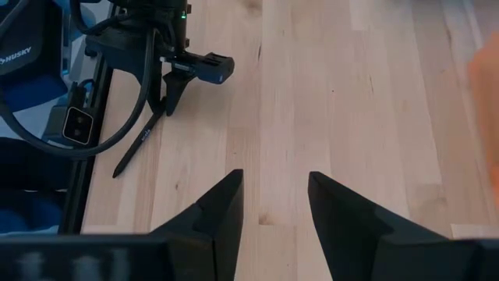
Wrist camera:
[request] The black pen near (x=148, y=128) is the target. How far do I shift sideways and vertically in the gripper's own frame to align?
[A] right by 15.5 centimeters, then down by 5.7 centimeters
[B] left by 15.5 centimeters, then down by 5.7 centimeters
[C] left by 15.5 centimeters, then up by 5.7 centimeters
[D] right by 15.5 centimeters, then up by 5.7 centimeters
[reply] B
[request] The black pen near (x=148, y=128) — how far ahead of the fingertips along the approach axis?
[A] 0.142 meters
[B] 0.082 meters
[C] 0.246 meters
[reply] C
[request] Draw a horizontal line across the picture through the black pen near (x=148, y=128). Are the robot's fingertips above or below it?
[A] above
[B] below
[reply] B
